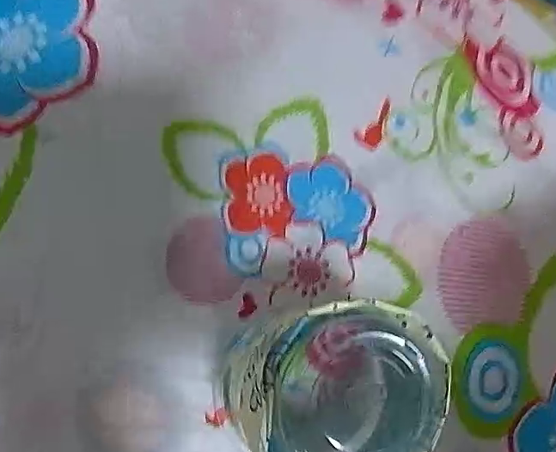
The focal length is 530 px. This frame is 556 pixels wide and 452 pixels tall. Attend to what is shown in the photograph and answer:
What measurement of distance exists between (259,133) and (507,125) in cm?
14.1

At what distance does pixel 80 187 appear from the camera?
0.216 meters

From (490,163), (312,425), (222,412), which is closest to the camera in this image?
(312,425)

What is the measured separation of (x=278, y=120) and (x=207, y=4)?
0.240ft

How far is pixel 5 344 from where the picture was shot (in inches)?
7.64

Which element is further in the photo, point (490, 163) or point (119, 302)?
point (490, 163)

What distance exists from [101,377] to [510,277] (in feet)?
0.662

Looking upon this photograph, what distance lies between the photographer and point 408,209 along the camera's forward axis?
9.71 inches

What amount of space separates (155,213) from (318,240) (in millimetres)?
71

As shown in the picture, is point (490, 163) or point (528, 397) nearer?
point (528, 397)

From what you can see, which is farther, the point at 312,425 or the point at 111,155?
the point at 111,155

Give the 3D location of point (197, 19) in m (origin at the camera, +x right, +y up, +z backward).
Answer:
(-0.037, 0.104, -0.247)

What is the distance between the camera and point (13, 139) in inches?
8.47

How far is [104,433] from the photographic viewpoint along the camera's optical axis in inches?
7.64

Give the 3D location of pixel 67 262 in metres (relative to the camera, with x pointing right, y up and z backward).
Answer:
(-0.087, -0.013, -0.208)

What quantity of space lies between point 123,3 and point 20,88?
67mm

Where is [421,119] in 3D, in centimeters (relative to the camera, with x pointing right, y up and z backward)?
(7.3, 5.6, -26.1)

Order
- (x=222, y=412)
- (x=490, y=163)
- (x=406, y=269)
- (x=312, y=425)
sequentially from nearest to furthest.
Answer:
1. (x=312, y=425)
2. (x=222, y=412)
3. (x=406, y=269)
4. (x=490, y=163)

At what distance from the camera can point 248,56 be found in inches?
9.76

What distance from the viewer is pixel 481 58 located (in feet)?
0.922

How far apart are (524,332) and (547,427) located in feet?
0.173

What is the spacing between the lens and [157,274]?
0.215 meters

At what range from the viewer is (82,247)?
211mm
